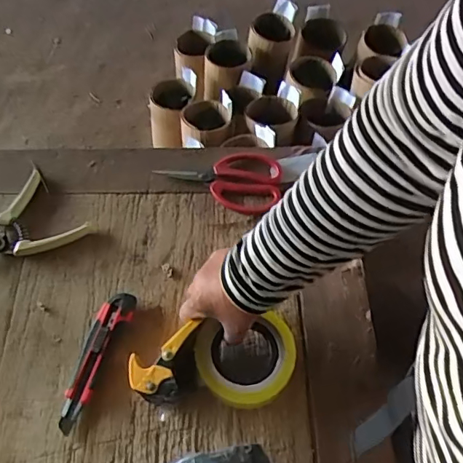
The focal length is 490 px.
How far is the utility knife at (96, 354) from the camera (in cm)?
59.1
